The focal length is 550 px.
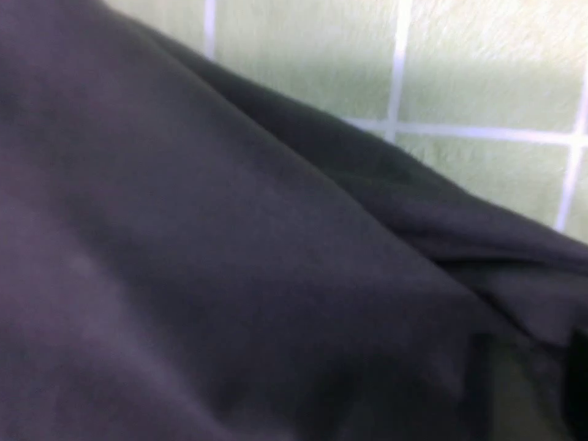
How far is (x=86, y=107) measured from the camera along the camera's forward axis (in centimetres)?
13.9

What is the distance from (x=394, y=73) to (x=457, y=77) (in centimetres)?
1.5

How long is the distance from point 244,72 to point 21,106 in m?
0.054

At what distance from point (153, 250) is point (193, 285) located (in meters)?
0.013

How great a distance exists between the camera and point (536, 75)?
12.5cm

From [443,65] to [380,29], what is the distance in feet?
0.055

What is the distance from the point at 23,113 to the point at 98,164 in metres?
0.021

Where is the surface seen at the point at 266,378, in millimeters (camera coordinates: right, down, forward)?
(-7, 42, 149)

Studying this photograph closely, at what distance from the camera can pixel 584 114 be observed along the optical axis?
0.411ft

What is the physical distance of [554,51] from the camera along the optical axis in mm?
123

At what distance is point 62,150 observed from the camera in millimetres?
142

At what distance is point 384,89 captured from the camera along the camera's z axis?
130mm

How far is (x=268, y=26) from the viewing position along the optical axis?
132 mm

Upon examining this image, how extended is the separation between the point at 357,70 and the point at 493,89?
3.2 centimetres

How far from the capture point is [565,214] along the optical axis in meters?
0.134

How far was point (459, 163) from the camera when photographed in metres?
0.135

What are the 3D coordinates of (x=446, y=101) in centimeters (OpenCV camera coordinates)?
(3.6, -2.8, 12.9)

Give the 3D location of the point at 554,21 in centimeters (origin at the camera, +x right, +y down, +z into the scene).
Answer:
(5.8, -4.5, 12.2)
